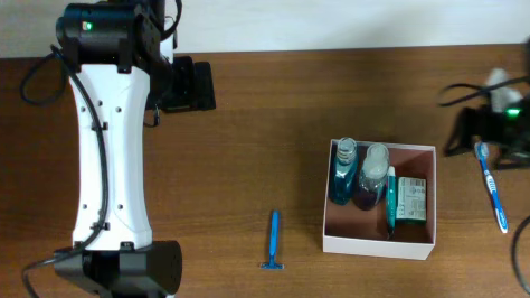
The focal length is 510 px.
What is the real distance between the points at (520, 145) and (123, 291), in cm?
57.3
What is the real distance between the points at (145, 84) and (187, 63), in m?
0.165
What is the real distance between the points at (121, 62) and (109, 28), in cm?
3.3
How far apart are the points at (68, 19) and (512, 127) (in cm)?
57.1
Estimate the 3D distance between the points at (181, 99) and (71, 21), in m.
0.193
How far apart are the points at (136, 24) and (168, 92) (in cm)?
15.0
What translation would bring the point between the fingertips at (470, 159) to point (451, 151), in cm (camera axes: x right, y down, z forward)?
-4.1, -0.9, -4.0
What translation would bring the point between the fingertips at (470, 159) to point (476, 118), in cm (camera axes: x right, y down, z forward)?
-1.1, -5.7, -7.4
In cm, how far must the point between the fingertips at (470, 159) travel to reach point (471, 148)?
9.5
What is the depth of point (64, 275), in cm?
49.3
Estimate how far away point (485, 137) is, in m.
0.735
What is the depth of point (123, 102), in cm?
48.7
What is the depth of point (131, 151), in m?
0.501
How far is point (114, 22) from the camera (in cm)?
48.1
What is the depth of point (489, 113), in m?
0.759
